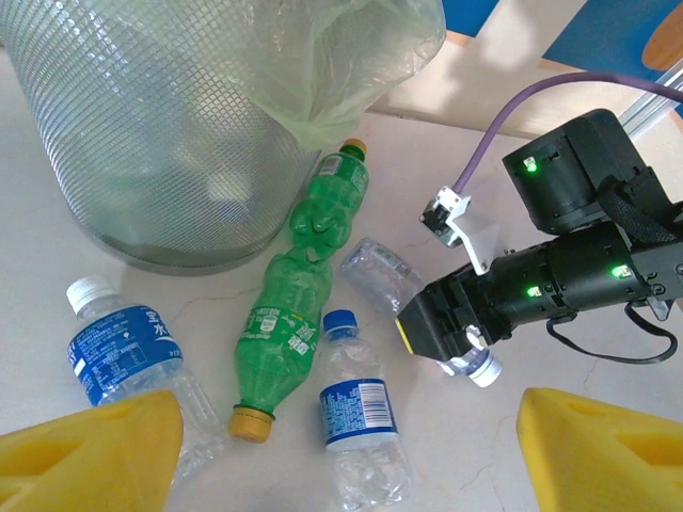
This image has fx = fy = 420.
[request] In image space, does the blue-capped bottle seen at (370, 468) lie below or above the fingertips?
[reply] below
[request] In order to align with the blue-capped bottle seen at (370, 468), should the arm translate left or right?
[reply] right
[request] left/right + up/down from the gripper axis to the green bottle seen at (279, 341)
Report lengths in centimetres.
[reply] left by 5 centimetres / down by 12 centimetres
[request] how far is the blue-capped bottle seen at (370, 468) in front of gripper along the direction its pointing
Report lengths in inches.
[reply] 5 inches
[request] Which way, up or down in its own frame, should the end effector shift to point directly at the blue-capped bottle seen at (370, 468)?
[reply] down
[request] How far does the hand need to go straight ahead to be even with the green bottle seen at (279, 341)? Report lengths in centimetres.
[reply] 19 centimetres
